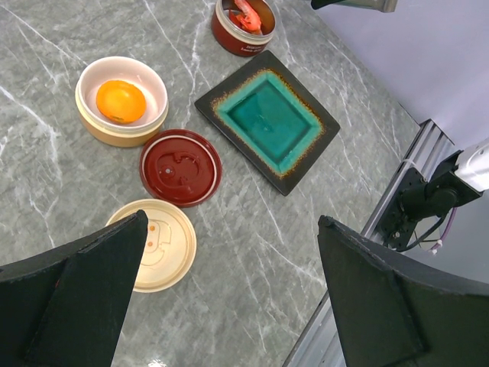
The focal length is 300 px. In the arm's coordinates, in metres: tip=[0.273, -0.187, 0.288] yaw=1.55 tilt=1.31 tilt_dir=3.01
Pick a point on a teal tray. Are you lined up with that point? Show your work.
Teal tray: at (260, 107)
Going straight down, the gripper lands at: (158, 274)
Error right in the image ≈ 0.140 m
Error up in the image ≈ 0.293 m
Image right, in the arm's axes = (cos(yaw), sin(yaw)) = (cos(1.55), sin(1.55)) = (0.021, 1.000)
Image up, in the arm's axes = (-sin(yaw), cos(yaw)) = (-1.000, 0.021)
Move = error right * image right + error up * image up = 0.140 * (0.021, 1.000) + 0.293 * (-1.000, 0.021) = (-0.290, 0.146) m
Target = tip + move = (0.273, -0.187) + (-0.290, 0.146) = (-0.017, -0.041) m
Length of the move = sqrt((-0.290)^2 + 0.146^2) = 0.325 m
Lined up (within 0.02 m)? 0.325 >= 0.02, so no
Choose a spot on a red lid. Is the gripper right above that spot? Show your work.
Red lid: at (180, 170)
Going straight down, the gripper lands at: (158, 274)
Error right in the image ≈ 0.014 m
Error up in the image ≈ 0.149 m
Image right, in the arm's axes = (cos(yaw), sin(yaw)) = (cos(1.55), sin(1.55)) = (0.021, 1.000)
Image up, in the arm's axes = (-sin(yaw), cos(yaw)) = (-1.000, 0.021)
Move = error right * image right + error up * image up = 0.014 * (0.021, 1.000) + 0.149 * (-1.000, 0.021) = (-0.149, 0.017) m
Target = tip + move = (0.273, -0.187) + (-0.149, 0.017) = (0.124, -0.170) m
Length of the move = sqrt((-0.149)^2 + 0.017^2) = 0.150 m
Lined up (within 0.02 m)? 0.150 >= 0.02, so no
